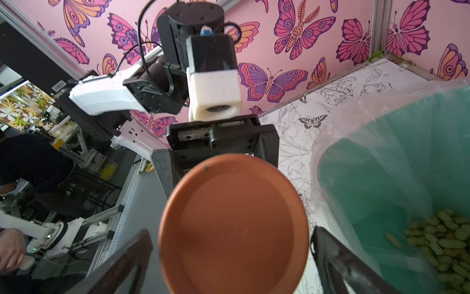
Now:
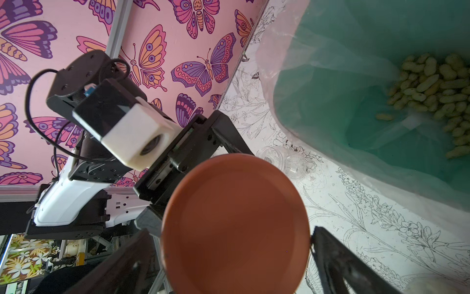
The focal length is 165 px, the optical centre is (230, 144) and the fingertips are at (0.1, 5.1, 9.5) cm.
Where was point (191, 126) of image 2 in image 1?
[245, 119]
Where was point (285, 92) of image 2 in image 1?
[335, 156]
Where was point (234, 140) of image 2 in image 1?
[270, 158]
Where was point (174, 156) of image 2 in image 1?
[215, 130]
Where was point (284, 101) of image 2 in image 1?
[330, 162]
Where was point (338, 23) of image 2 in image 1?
[415, 139]
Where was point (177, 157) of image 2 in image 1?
[217, 133]
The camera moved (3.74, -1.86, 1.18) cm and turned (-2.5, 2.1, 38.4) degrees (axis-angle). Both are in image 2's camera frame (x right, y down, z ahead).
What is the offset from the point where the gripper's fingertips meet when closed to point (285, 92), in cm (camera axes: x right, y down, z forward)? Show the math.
In image 1: (335, 156)
Lens distortion: small
Without the rotation = (335, 156) rotated by (2.5, -2.1, -38.4) degrees = (311, 84)
Parallax in x = 311 - 285 = 26 px
Pixels from centre = 311 - 230 = 81 px
Depth = (focal length · move right - pixels from centre · move ahead) / parallax = (165 · 3.74 - 81 · 1.18) / 26 = (617.1 - 95.58) / 26 = 521.52 / 26 = 20.1 cm
Right of the camera ≈ 6.6 cm
Down from the camera ≈ -5.9 cm
From the fingertips = (right, down, depth) - fingertips = (6.6, -5.9, 20.1) - (0.1, 5.1, 9.5) = (6.5, -11.0, 10.6) cm
Is that point where the fingertips would close? no
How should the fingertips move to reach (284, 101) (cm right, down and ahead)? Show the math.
In image 1: (330, 162)
Lens distortion: small
Without the rotation = (330, 162) rotated by (2.5, -2.1, -38.4) degrees = (310, 92)
Parallax in x = 310 - 284 = 26 px
Pixels from centre = 310 - 230 = 80 px
Depth = (focal length · move right - pixels from centre · move ahead) / parallax = (165 · 3.74 - 80 · 1.18) / 26 = (617.1 - 94.4) / 26 = 522.7 / 26 = 20.1 cm
Right of the camera ≈ 6.5 cm
Down from the camera ≈ -4.9 cm
From the fingertips = (right, down, depth) - fingertips = (6.5, -4.9, 20.1) - (0.1, 5.1, 9.5) = (6.4, -10.0, 10.6) cm
Is that point where the fingertips would close? no
